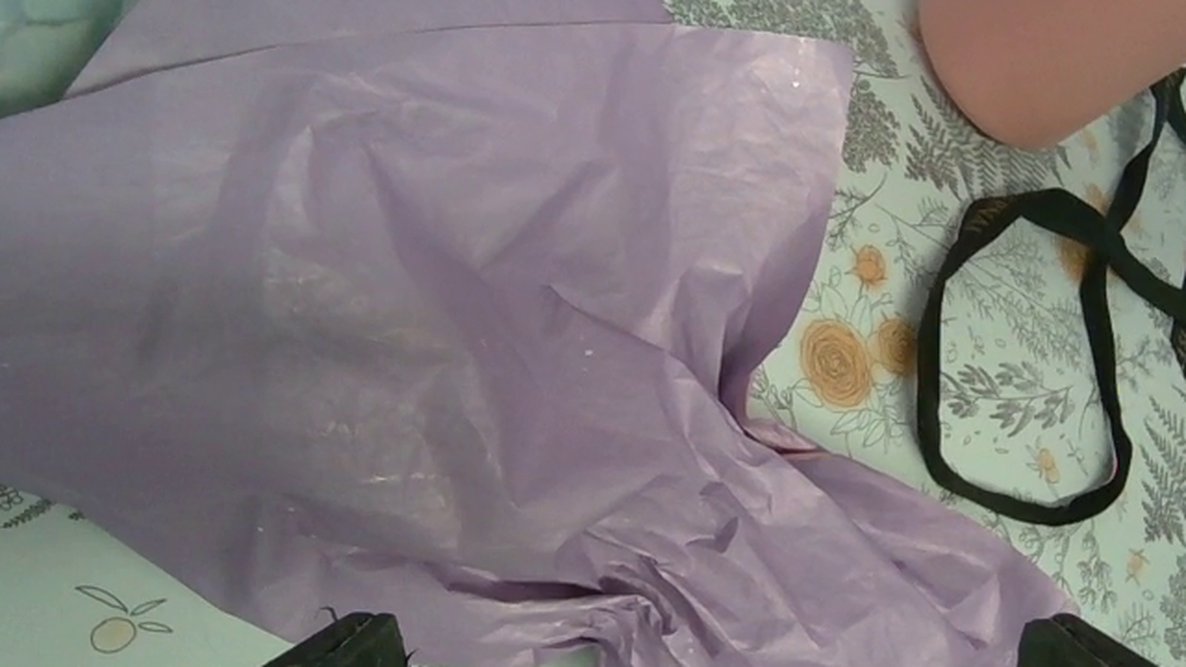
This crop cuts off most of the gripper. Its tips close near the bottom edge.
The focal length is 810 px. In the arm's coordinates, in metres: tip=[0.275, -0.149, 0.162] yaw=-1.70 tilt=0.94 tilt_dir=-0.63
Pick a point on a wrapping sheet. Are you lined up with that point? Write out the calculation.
Wrapping sheet: pixel (354, 293)
Where the gripper would land if lowered straight down: (446, 659)
Offset right in the picture: about -0.038 m
Offset up in the picture: about 0.064 m
Picture right, in the arm's axes = (cos(yaw), sin(yaw)) = (cos(-1.70), sin(-1.70)) = (-0.129, -0.992)
Picture up, in the arm's axes = (-sin(yaw), cos(yaw)) = (0.992, -0.129)
Move = offset right * picture right + offset up * picture up = -0.038 * (-0.129, -0.992) + 0.064 * (0.992, -0.129) = (0.068, 0.029) m
New position = tip + move = (0.275, -0.149) + (0.068, 0.029) = (0.343, -0.120) m
Distance to move = sqrt(0.068^2 + 0.029^2) = 0.074 m
Lined up (within 0.02 m)? 0.074 >= 0.02, so no
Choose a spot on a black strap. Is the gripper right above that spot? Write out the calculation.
Black strap: pixel (1053, 210)
Where the gripper would land if lowered straight down: (446, 659)
Offset right in the picture: about 0.320 m
Offset up in the picture: about 0.233 m
Picture right, in the arm's axes = (cos(yaw), sin(yaw)) = (cos(-1.70), sin(-1.70)) = (-0.129, -0.992)
Picture up, in the arm's axes = (-sin(yaw), cos(yaw)) = (0.992, -0.129)
Move = offset right * picture right + offset up * picture up = 0.320 * (-0.129, -0.992) + 0.233 * (0.992, -0.129) = (0.190, -0.347) m
New position = tip + move = (0.275, -0.149) + (0.190, -0.347) = (0.465, -0.496) m
Distance to move = sqrt(0.190^2 + (-0.347)^2) = 0.396 m
Lined up (within 0.02 m)? 0.396 >= 0.02, so no
